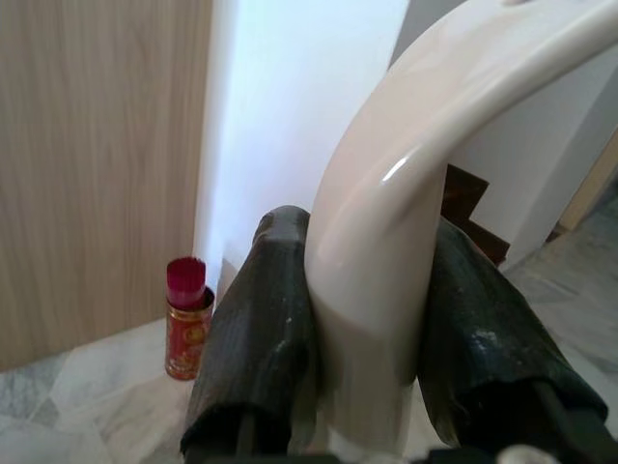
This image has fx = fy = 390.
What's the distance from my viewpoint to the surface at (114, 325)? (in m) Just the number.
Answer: 0.970
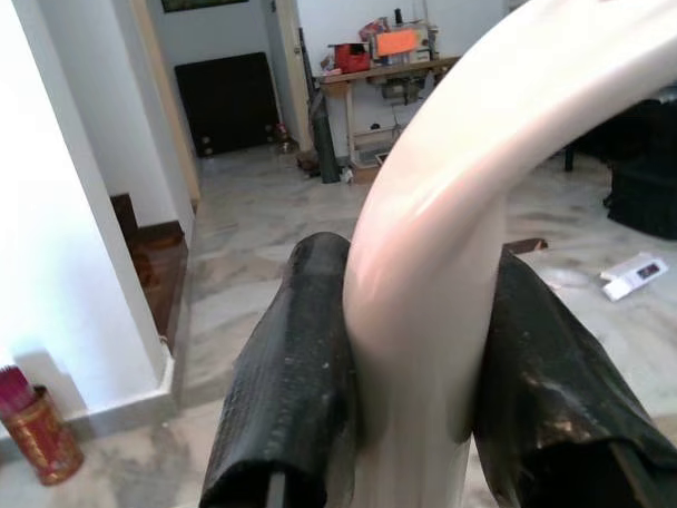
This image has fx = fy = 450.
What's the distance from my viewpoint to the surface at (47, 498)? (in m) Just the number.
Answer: 1.035
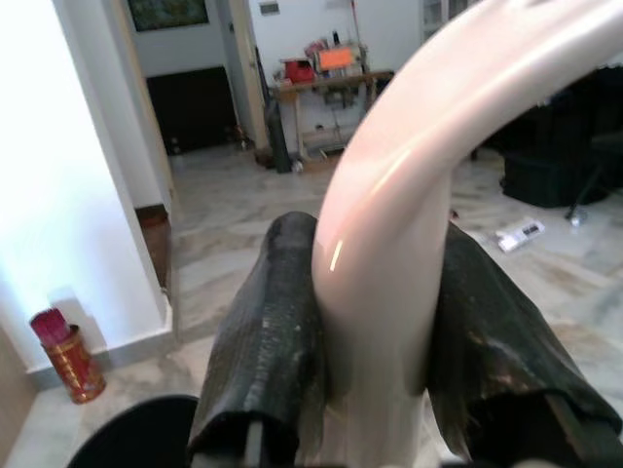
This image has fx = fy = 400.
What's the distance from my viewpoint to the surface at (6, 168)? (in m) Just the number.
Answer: 1.050
